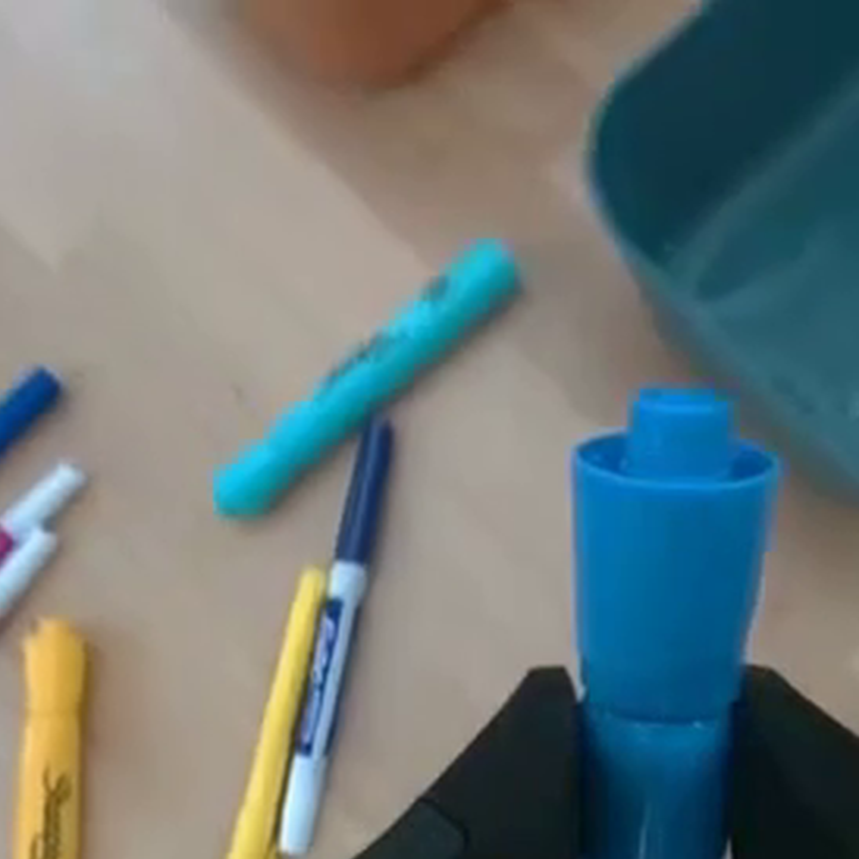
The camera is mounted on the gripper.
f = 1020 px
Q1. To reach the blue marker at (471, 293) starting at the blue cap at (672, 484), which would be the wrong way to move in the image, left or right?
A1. Right.

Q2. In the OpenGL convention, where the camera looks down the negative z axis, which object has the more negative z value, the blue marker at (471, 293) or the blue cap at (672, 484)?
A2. The blue marker.

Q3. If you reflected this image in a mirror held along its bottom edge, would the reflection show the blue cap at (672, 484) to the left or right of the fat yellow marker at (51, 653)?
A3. Right.

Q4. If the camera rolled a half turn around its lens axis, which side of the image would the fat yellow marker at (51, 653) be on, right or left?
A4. Right.

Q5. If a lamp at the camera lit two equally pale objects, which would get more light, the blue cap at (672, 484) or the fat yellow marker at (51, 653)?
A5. The blue cap.

